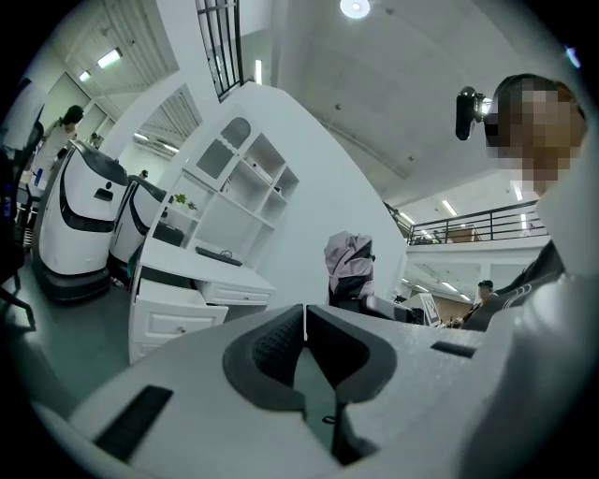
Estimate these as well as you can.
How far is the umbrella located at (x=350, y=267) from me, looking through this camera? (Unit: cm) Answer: I'd say 19.7 cm.
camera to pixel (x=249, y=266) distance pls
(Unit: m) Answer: About 1.425 m.
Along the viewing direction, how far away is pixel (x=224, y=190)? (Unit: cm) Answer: It's 100.0 cm away.
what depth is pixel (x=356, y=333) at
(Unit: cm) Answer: Depth: 6.3 cm.
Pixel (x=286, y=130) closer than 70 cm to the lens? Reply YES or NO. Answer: NO
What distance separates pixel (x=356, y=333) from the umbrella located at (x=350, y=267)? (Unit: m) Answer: I'd say 0.141 m.
